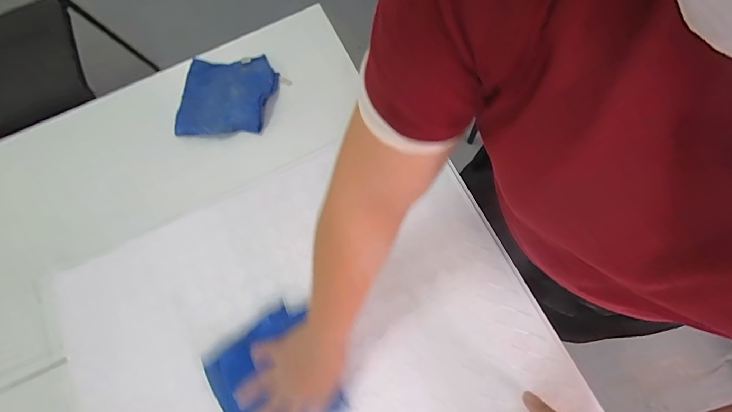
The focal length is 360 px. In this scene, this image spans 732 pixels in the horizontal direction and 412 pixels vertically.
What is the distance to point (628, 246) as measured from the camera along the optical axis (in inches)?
8.04

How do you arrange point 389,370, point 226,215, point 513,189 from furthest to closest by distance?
point 226,215, point 389,370, point 513,189

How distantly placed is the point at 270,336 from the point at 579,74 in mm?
420

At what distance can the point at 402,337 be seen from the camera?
1.540 feet

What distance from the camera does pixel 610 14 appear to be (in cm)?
15.0

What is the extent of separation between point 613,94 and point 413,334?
38.0 cm

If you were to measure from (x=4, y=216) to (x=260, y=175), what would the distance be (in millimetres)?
563

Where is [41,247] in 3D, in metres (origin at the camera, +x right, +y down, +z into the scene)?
(-0.675, 0.086, 0.758)

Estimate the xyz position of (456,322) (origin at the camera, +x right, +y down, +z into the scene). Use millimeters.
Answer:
(118, 153, 475)

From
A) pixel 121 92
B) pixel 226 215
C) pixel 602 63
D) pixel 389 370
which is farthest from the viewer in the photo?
pixel 121 92

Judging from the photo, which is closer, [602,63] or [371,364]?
[602,63]

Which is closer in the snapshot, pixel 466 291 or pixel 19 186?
pixel 466 291

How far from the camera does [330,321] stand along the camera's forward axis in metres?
0.410

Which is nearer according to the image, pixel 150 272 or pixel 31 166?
pixel 150 272

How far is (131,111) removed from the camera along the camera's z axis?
0.663m

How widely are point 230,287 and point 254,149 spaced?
0.703 ft

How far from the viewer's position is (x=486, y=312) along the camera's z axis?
0.477 m

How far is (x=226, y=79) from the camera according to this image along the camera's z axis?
60.0cm

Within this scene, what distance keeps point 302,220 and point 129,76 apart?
4.428ft

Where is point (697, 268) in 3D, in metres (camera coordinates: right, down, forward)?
(0.172, 0.032, 0.189)

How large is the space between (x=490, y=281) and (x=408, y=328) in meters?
0.126

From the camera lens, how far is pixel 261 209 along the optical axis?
1.704 ft

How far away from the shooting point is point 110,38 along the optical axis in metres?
1.296
